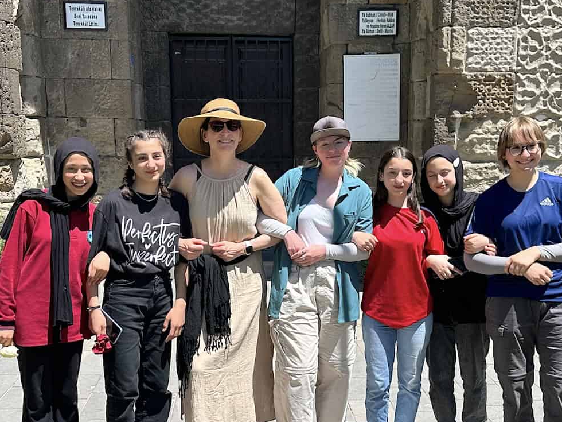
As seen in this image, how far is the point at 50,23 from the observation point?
24.8ft

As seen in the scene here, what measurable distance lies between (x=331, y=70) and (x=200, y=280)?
194 inches

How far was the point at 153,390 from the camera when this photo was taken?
3303 millimetres

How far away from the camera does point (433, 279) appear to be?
139 inches

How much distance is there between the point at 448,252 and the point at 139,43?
5.61 meters

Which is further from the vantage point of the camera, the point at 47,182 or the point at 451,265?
the point at 47,182

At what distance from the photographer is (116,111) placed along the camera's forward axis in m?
7.68

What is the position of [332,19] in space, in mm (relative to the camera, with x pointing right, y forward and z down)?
(578, 7734, -2140)

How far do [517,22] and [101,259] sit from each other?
512cm

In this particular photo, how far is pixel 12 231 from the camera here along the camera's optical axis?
10.4ft

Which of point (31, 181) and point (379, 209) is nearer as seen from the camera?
point (379, 209)

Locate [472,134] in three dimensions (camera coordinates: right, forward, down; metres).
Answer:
(1.92, 6.78, -0.76)

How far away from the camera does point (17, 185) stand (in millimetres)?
7125

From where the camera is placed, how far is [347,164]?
12.0 ft

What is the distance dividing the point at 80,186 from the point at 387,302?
1631mm

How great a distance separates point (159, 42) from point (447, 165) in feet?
18.1

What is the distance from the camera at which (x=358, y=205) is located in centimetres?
346

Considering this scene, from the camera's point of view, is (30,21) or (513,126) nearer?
(513,126)

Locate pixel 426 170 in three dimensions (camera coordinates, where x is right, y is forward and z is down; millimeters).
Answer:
(759, 3519, -209)

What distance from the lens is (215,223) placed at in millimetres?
3367

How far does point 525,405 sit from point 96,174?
2355 mm
